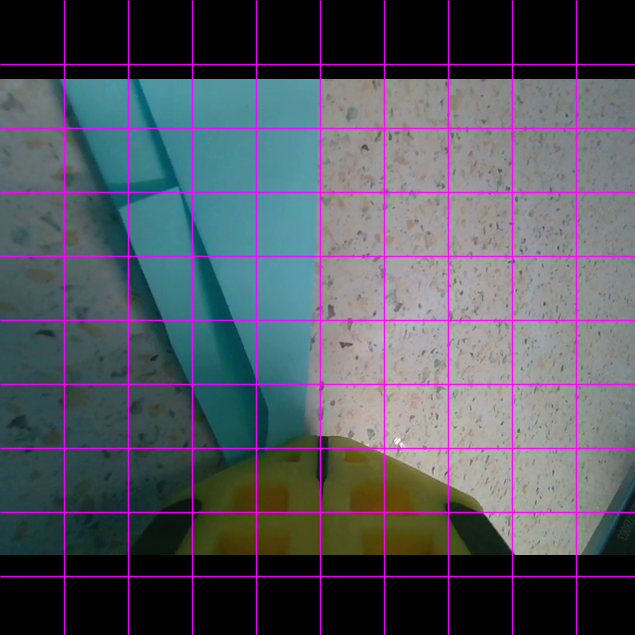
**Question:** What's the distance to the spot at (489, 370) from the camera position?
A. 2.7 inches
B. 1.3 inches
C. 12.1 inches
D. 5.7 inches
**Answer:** D

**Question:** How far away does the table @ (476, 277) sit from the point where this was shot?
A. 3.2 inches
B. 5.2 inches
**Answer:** B

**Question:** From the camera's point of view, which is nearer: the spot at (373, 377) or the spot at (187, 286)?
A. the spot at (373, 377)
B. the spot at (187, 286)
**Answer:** B

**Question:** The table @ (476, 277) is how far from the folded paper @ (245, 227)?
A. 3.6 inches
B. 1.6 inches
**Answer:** A

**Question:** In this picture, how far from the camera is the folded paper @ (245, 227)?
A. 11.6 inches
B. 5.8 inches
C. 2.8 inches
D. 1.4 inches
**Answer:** C

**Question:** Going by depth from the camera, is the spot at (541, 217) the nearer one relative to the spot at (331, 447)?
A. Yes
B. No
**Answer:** B

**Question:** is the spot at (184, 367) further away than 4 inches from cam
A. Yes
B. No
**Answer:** B

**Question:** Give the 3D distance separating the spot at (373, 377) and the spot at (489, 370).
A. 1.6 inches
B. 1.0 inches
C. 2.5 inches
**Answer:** C

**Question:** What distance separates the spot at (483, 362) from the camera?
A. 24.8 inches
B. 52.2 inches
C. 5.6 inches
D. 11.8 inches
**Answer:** C

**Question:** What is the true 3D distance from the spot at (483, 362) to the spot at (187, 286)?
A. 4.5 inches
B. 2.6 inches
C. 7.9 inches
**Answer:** A

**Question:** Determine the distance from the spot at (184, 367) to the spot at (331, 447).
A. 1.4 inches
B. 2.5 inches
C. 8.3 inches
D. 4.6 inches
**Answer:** A

